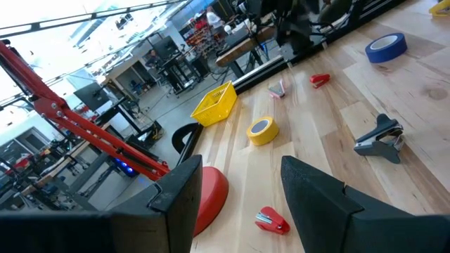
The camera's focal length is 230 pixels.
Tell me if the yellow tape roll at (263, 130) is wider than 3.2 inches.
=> no
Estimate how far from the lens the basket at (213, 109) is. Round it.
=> approximately 26 inches
